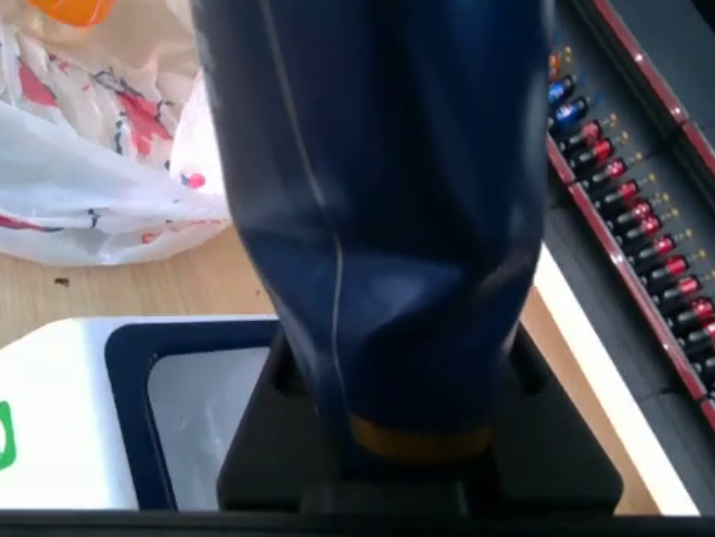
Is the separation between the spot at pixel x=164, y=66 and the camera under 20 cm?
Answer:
No
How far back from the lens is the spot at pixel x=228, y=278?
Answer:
31 cm
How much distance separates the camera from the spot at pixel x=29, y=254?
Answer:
19 cm
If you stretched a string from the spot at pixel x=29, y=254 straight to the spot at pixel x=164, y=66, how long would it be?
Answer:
21 cm
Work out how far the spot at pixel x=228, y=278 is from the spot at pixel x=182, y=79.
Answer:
16 cm
